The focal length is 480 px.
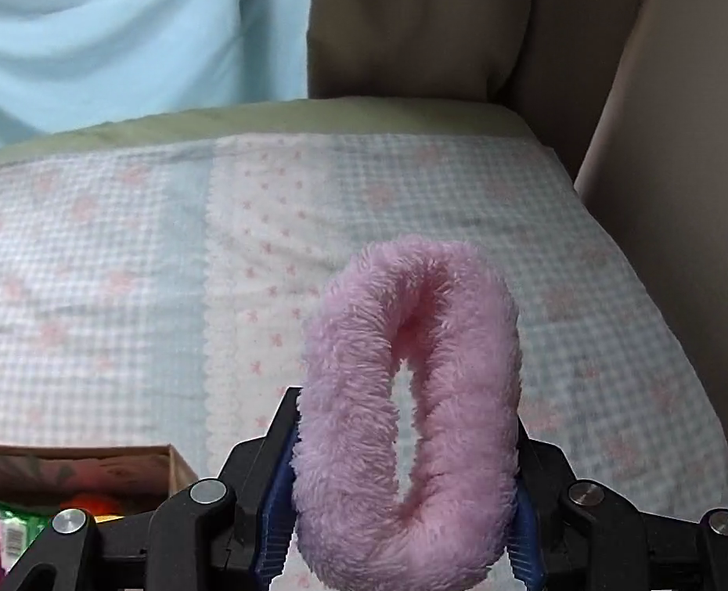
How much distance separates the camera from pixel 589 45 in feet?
2.338

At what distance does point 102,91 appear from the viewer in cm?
89.9

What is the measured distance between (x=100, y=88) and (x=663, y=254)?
1187mm

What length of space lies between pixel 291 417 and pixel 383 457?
23 mm

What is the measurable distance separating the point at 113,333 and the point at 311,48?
0.591m

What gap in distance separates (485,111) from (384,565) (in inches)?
34.15

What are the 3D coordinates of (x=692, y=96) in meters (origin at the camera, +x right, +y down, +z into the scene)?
(0.506, -0.309, 0.576)

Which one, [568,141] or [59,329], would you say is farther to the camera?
[568,141]

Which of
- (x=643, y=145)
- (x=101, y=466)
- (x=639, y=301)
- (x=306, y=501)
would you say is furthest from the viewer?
(x=643, y=145)

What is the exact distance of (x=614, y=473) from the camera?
414 millimetres

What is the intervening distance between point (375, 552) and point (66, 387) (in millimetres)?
503

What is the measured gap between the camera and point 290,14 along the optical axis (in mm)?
857

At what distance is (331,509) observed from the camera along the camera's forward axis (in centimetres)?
7.9

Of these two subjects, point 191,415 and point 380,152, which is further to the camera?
point 380,152

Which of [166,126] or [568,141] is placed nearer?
[166,126]

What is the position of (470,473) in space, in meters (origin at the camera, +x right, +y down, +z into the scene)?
(0.019, 0.032, 0.081)

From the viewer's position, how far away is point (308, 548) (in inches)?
3.15

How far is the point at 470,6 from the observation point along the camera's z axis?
670mm

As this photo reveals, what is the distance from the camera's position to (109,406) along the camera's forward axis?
1.460 ft

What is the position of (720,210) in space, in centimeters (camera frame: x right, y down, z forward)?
(52.6, -12.4, 56.5)

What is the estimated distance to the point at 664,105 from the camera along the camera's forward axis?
641mm

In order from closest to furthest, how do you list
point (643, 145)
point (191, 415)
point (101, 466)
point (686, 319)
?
point (101, 466) < point (191, 415) < point (686, 319) < point (643, 145)

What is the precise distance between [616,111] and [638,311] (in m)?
0.458
